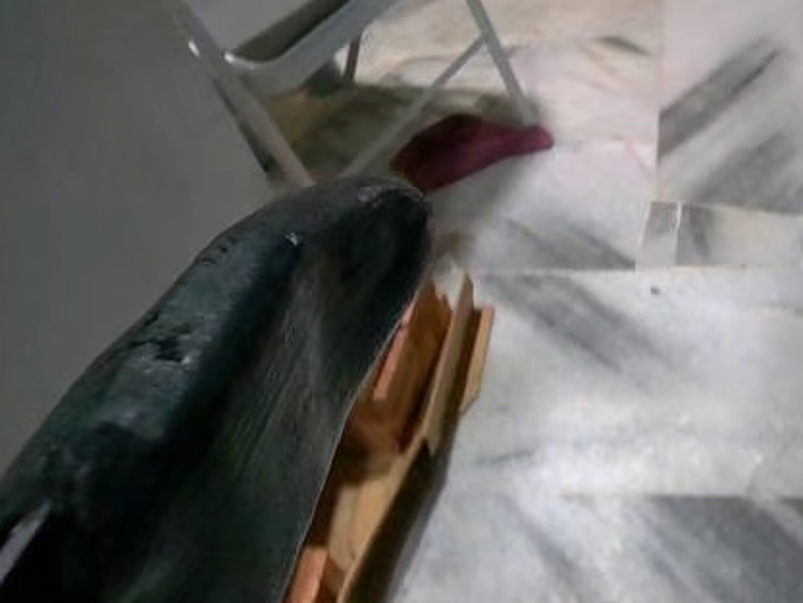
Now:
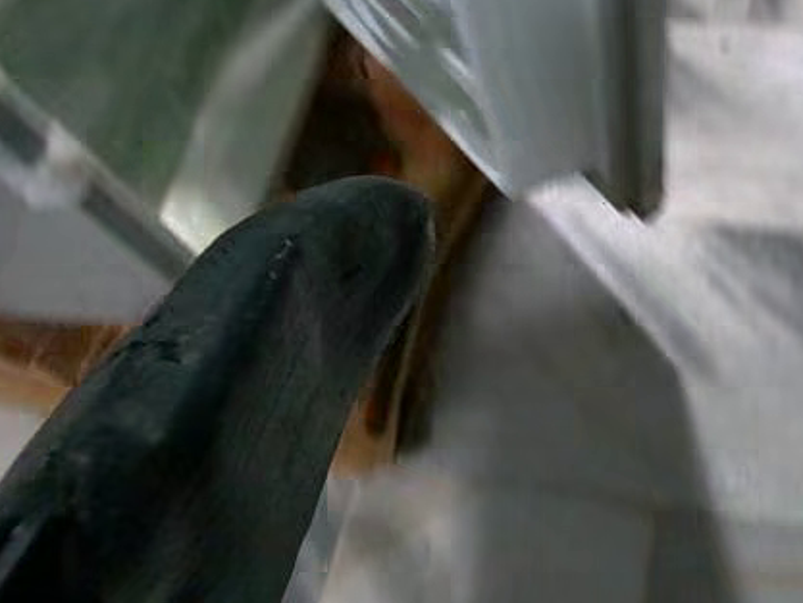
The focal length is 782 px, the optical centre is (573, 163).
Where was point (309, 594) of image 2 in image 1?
out of view
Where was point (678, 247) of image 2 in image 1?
[617, 528]
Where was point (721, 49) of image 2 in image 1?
[651, 294]
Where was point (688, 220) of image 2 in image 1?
[625, 494]
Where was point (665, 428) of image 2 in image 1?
out of view
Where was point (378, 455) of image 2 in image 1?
out of view
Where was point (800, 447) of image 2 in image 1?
out of view
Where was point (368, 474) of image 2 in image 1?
out of view
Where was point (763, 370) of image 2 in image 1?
out of view
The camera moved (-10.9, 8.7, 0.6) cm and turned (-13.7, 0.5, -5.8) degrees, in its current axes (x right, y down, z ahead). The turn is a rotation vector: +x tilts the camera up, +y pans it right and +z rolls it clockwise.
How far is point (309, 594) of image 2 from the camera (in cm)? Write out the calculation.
In image 1: out of view, so can't triangulate
Depth ~ 71.2 cm
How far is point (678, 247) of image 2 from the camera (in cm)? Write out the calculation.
In image 1: (617, 528)
Lens distortion: small
Corrected for the turn = (617, 528) rotated by (13.7, -0.5, 5.8) degrees = (582, 322)
Disparity in x = 582 - 678 = -96 px
Pixels from centre = 582 - 573 = 9 px
Depth = (focal length * move right - pixels from centre * move ahead) / disparity = (782 * (-10.9) - 9 * 0.6) / (-96) = (-8523.8 - 5.4) / (-96) = -8529.2 / (-96) = 88.8 cm
